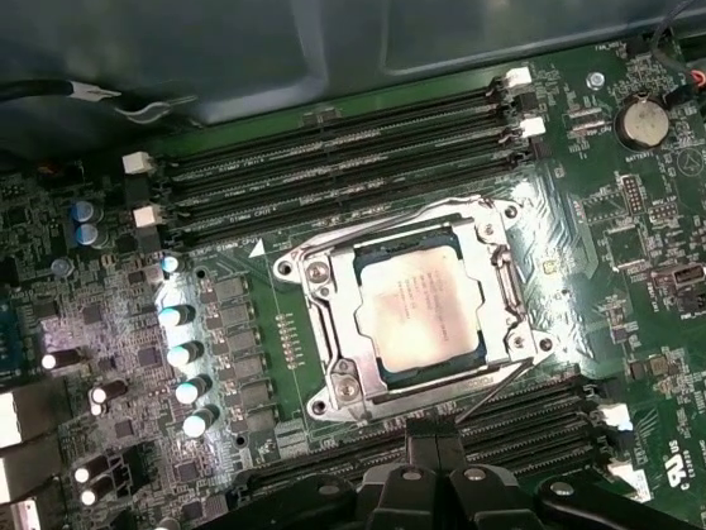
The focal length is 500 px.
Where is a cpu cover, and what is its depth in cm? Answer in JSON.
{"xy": [332, 315], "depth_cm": 19.4}
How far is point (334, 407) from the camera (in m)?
0.193
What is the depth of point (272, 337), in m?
0.196
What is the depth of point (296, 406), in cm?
19.5
